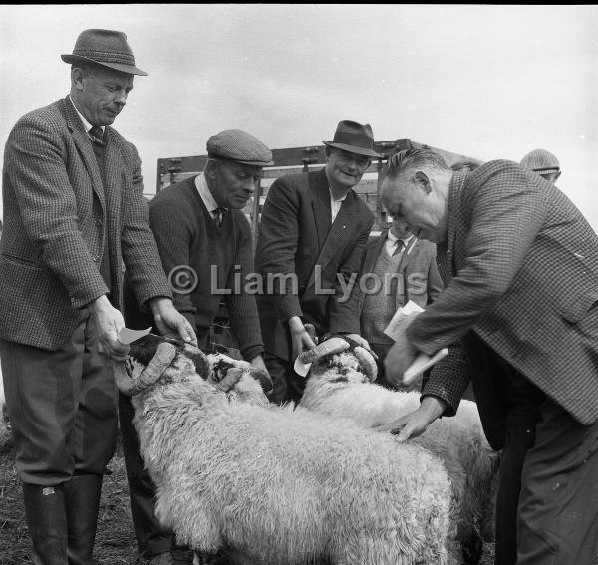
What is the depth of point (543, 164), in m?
5.586
